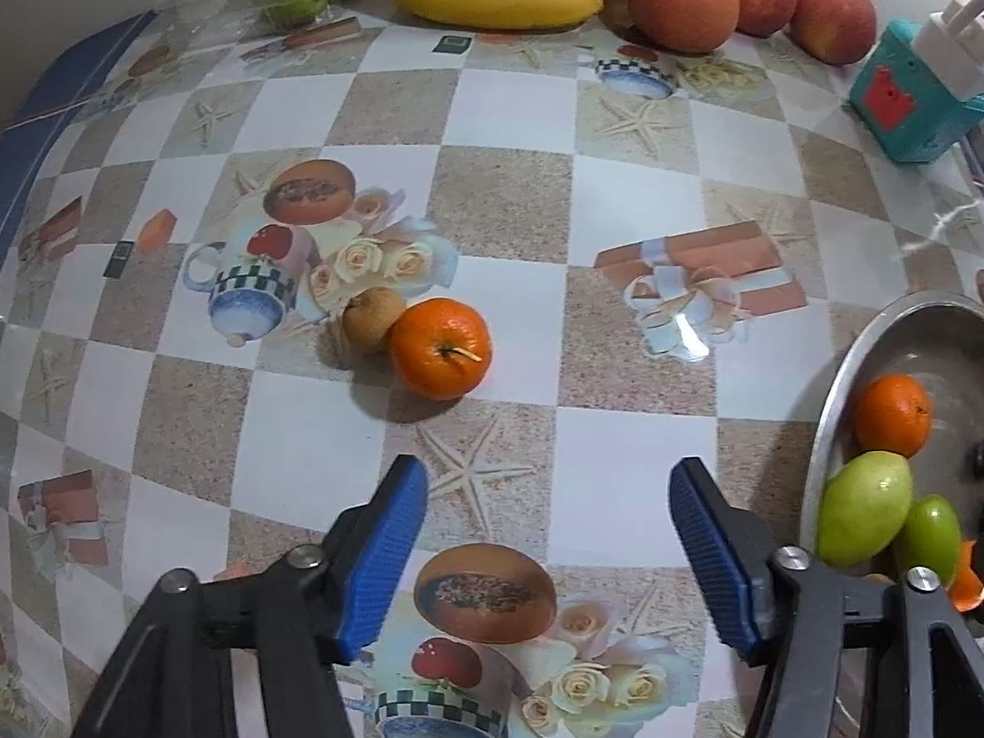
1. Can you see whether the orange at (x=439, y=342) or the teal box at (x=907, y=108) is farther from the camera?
The teal box
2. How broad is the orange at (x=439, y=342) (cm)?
Approx. 3.5 cm
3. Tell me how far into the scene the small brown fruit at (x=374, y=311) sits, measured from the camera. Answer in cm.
Approx. 17.1 cm
